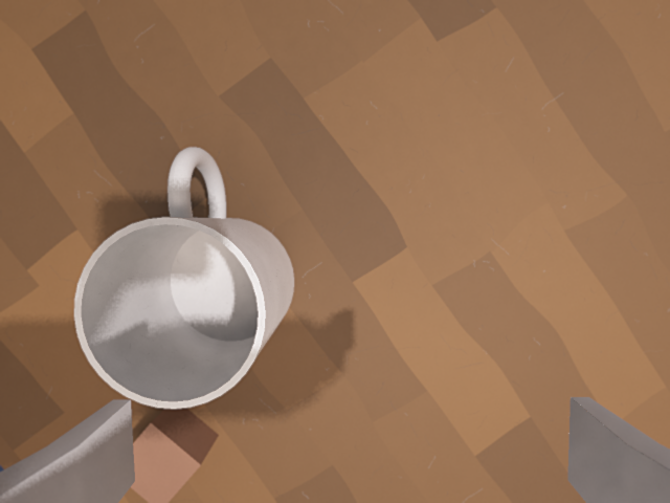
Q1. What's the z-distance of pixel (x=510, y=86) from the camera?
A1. Around 29.6 centimetres

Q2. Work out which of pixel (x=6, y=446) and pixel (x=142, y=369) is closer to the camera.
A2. Pixel (x=142, y=369)

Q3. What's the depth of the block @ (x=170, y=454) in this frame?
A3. Around 27.8 centimetres

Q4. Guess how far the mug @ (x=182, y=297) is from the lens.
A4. Around 30.7 centimetres

